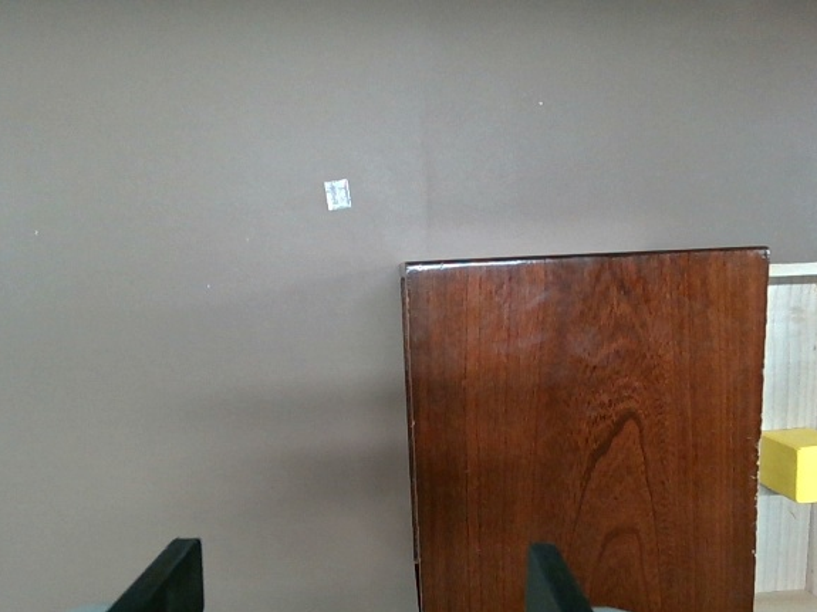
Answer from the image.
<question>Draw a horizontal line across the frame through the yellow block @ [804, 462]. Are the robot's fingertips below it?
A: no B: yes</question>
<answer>B</answer>
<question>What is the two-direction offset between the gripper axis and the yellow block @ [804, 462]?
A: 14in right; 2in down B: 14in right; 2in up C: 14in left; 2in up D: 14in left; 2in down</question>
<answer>A</answer>
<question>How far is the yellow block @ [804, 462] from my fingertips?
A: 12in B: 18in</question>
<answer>B</answer>
